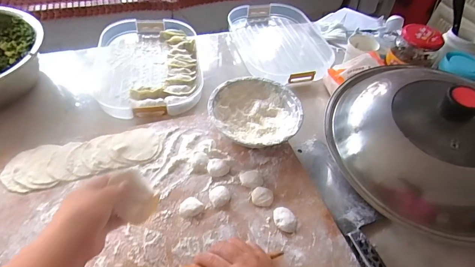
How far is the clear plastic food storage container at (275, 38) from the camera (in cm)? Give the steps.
Edges: (234, 44), (329, 44)
Physical size: about 24.7 cm
Size in the image = 329 - 234 = 95 px
Focal length: about 300 px
Distance = focal length * physical size / size in the image = 300 * 24.7 / 95 = 78.0 cm
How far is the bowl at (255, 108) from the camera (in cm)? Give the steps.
Edges: (208, 113), (303, 113)
Physical size: about 17.5 cm
Size in the image = 303 - 208 = 95 px
Distance = focal length * physical size / size in the image = 300 * 17.5 / 95 = 55.3 cm
